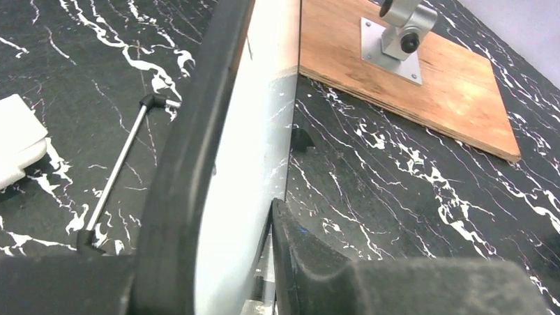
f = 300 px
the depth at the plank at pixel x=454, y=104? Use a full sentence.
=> From the lens, the plank at pixel x=454, y=104 is about 434 mm away.
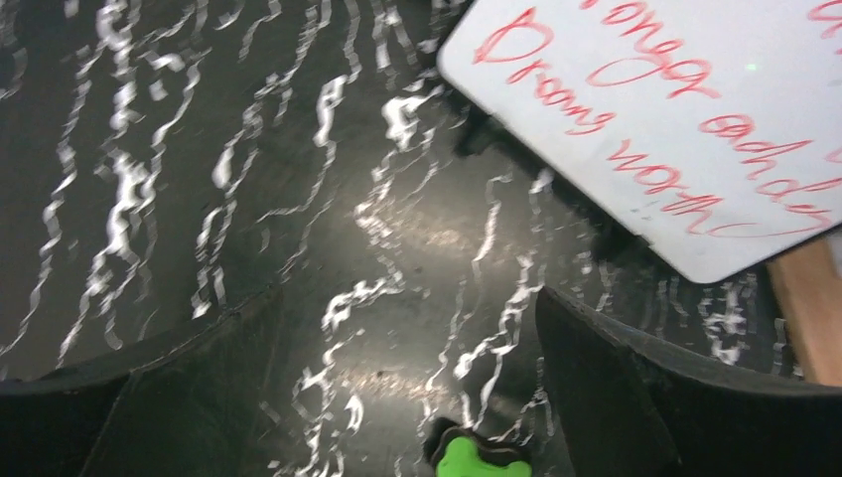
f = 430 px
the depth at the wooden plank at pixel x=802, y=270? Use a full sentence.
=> From the lens, the wooden plank at pixel x=802, y=270 is about 401 mm away.
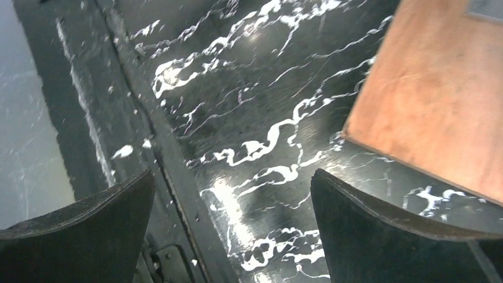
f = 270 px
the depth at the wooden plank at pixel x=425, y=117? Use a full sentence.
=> From the lens, the wooden plank at pixel x=425, y=117 is about 273 mm away.
